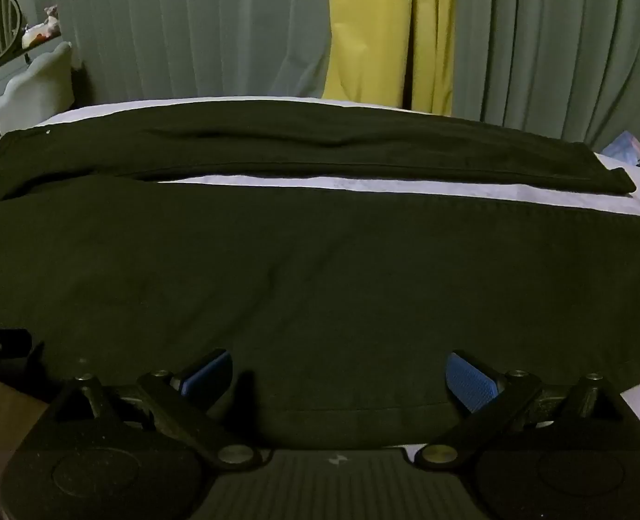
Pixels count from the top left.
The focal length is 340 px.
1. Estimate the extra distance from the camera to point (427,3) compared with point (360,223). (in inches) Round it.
17
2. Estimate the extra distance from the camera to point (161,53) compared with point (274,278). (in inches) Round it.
34
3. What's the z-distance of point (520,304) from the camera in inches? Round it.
7
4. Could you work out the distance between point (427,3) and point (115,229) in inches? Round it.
34
